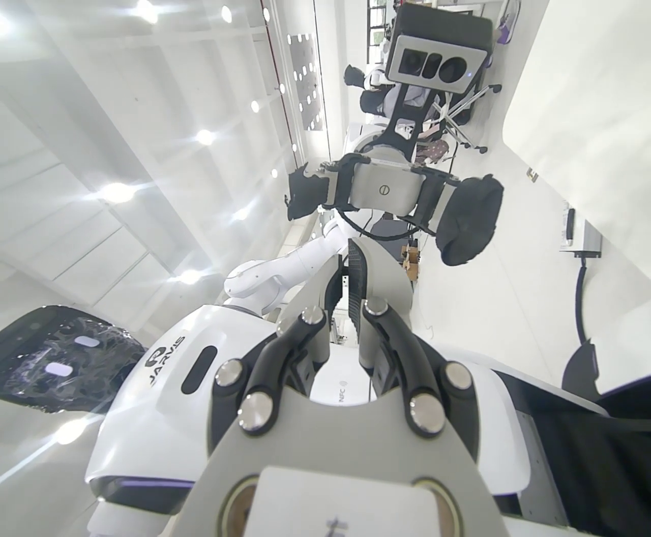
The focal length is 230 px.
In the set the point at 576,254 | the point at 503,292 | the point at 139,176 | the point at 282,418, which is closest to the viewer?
the point at 282,418

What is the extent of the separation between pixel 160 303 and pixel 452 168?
228.95 inches

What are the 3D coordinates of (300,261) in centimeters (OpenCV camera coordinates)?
(-11.2, 2.6, 56.8)

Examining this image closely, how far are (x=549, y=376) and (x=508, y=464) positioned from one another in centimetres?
128.1

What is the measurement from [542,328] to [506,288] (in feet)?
1.278

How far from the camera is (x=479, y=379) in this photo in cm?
33.4

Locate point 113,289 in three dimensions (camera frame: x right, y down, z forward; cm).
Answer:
(-420.5, 69.8, 411.9)

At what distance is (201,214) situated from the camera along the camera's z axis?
16.304 ft

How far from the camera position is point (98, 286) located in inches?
155.77

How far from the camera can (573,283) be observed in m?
1.055

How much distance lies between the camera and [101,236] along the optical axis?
3.900m

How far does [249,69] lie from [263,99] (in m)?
0.657

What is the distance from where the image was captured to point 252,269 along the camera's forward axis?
1.852 ft

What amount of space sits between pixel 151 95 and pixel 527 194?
571.9 centimetres

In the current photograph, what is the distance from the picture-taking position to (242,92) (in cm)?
556.7

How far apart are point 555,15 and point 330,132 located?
764.4 centimetres

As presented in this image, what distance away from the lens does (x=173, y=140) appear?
435.3cm

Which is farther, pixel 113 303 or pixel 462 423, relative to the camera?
pixel 113 303

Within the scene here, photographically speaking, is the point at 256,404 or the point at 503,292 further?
the point at 503,292

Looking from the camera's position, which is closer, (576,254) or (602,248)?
(602,248)

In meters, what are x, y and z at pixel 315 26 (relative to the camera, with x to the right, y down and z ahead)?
(-0.753, -5.714, 5.760)

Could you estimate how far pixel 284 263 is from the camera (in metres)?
0.573

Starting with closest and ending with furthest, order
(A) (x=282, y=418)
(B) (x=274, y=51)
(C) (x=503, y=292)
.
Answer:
(A) (x=282, y=418) < (C) (x=503, y=292) < (B) (x=274, y=51)
